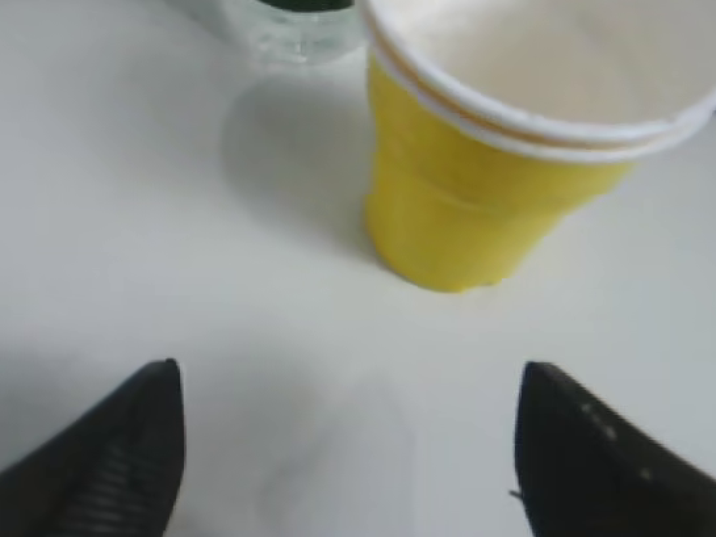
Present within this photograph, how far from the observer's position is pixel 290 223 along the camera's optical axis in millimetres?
182

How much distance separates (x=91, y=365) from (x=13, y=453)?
2.4 centimetres

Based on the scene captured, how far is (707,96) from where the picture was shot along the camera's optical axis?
11.6 cm

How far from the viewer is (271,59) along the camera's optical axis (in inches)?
8.28

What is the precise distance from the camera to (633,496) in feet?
0.260

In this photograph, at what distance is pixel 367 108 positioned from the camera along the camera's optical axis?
0.675 ft

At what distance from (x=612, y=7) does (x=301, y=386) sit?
11.0cm

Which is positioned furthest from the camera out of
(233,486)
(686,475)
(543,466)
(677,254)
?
(677,254)

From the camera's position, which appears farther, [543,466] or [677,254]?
[677,254]

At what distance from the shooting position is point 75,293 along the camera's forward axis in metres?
0.164

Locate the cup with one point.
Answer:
[531,112]

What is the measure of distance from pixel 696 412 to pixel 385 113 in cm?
11.3

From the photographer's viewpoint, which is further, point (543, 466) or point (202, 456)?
point (202, 456)

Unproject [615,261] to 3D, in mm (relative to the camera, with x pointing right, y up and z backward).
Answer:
(74, 2, -189)

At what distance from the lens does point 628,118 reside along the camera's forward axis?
132 millimetres

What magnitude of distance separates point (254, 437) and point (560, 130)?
0.319ft

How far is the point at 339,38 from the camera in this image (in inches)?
8.01

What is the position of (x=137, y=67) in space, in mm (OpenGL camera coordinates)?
(-70, 64, -202)
